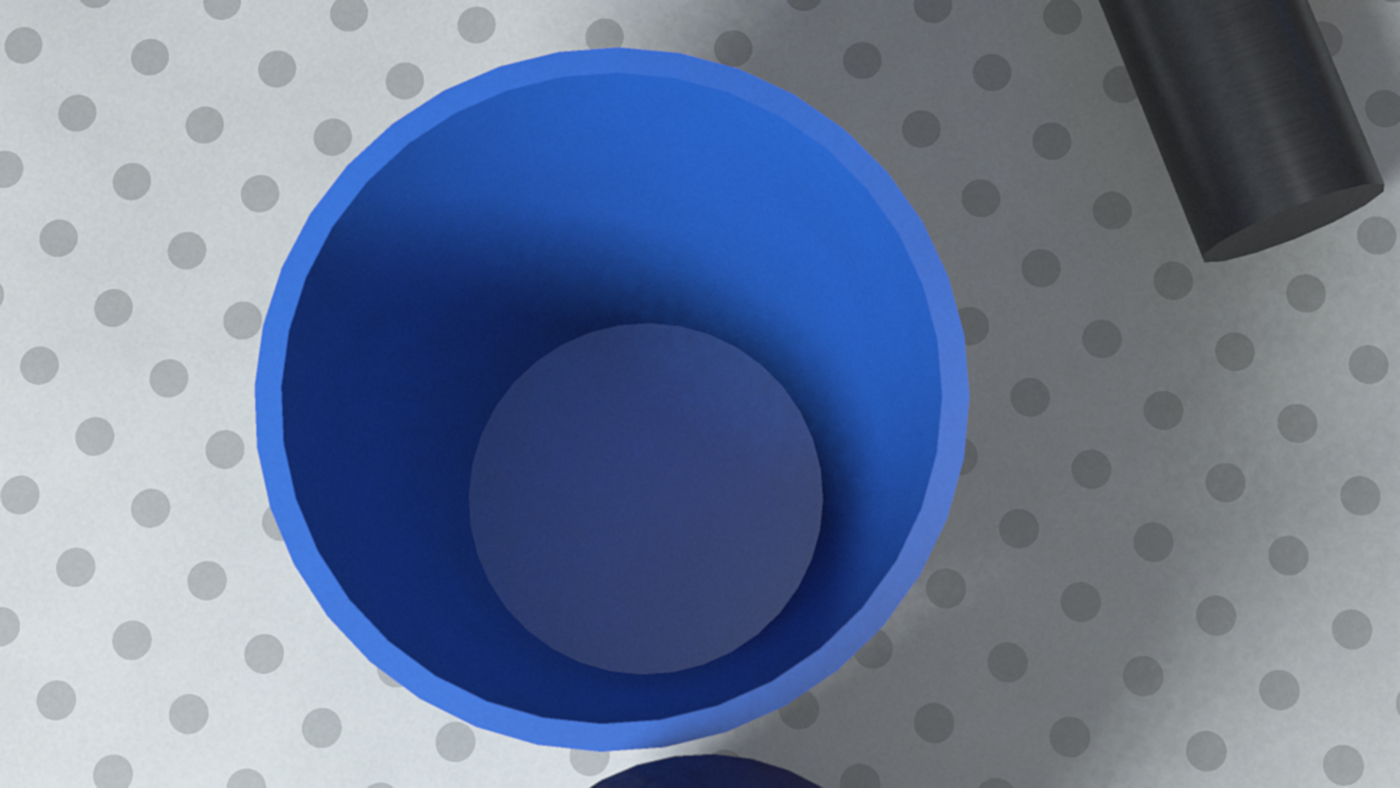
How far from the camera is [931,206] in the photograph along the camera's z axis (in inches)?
15.61

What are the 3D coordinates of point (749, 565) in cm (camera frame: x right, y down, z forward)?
(0.7, 2.4, 38.4)

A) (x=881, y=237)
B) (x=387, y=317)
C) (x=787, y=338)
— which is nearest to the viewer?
(x=881, y=237)

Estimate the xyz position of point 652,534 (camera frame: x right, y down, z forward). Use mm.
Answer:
(-7, 20, 385)

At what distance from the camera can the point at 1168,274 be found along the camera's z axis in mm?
394

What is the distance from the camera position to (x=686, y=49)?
40.2 centimetres

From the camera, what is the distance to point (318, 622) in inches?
15.29

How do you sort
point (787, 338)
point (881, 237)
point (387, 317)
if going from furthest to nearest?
point (787, 338)
point (387, 317)
point (881, 237)

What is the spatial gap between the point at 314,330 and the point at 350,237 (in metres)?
0.01

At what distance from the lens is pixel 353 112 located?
1.318 feet

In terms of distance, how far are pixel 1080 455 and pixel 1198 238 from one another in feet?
0.12

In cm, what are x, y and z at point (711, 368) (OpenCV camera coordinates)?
(0.2, -0.4, 38.9)

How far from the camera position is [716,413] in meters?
0.39

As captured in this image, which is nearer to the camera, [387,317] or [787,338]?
[387,317]

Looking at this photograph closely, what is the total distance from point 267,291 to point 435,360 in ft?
0.16

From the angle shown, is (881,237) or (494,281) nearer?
(881,237)

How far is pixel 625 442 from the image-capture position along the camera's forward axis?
0.39 m

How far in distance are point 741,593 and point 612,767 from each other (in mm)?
30

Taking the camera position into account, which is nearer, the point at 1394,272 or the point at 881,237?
the point at 881,237

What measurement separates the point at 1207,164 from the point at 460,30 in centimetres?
11.0

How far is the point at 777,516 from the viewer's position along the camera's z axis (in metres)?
0.39

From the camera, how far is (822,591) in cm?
35.0

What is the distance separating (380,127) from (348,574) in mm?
109
